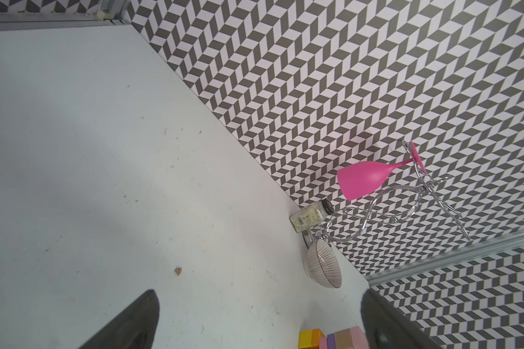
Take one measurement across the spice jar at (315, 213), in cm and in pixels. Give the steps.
Actual size ≈ 11.7 cm
Edge pixels: (292, 225), (331, 205)
Size in pixels = √((331 − 292)² + (225 − 205)²) = 44 px
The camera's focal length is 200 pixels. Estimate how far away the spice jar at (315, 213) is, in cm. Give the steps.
Depth = focal length × actual size ÷ size in pixels = 200 × 11.7 ÷ 44 = 53.2 cm
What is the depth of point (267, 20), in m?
0.437
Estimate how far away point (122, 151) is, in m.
0.293
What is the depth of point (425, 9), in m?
0.400
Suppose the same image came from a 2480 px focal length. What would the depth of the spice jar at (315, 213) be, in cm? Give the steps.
Depth = focal length × actual size ÷ size in pixels = 2480 × 11.7 ÷ 44 = 659.5 cm
